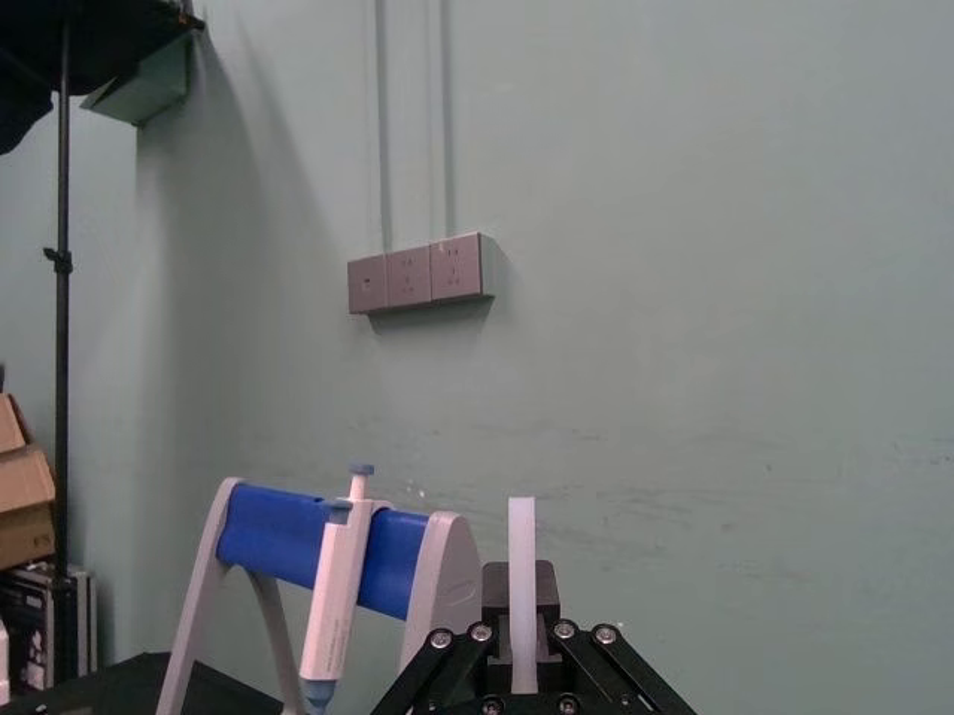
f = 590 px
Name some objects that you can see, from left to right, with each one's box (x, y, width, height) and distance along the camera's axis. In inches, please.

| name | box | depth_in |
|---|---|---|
| brown cardboard box | [0, 393, 55, 176] | 59.3 |
| pink wall socket | [347, 255, 41, 59] | 36.3 |
| pink wall socket | [386, 246, 45, 62] | 34.3 |
| pink wall socket | [431, 232, 62, 69] | 32.2 |

